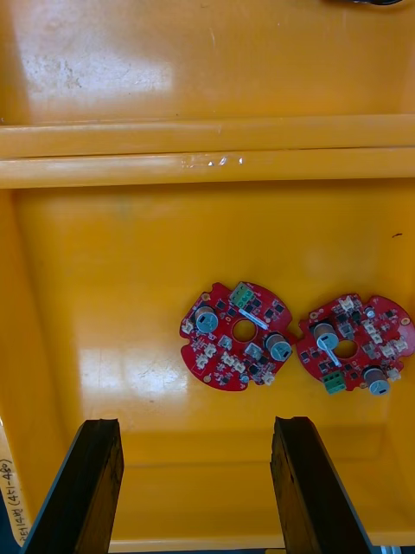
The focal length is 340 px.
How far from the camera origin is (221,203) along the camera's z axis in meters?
0.245

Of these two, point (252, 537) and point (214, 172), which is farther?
point (252, 537)

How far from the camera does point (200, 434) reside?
31.6 centimetres

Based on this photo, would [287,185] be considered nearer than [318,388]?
Yes

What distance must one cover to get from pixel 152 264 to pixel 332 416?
0.217 metres

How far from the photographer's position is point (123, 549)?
0.914 feet

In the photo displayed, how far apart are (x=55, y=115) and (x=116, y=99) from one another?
0.140 ft

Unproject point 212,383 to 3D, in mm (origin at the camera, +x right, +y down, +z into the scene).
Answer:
(11, 94, 279)

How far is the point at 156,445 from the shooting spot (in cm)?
32.0

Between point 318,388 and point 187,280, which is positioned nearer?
point 187,280

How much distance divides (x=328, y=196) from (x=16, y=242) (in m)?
0.230

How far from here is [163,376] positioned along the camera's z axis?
0.961 ft

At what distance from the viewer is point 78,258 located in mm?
258

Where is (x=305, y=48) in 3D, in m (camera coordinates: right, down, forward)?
(0.068, -0.140, 0.214)

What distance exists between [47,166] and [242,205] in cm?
13.1

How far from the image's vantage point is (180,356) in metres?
0.286

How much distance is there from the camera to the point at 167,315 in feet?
0.898

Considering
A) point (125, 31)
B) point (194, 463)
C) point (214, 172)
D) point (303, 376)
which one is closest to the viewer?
point (214, 172)

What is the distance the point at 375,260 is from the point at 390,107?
0.108 meters

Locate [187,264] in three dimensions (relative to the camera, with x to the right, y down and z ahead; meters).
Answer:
(-0.009, -0.003, 0.259)

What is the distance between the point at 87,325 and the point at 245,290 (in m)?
0.131

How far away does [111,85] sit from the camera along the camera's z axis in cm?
22.0

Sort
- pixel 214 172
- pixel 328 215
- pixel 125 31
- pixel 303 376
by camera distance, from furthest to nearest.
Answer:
pixel 303 376
pixel 328 215
pixel 125 31
pixel 214 172
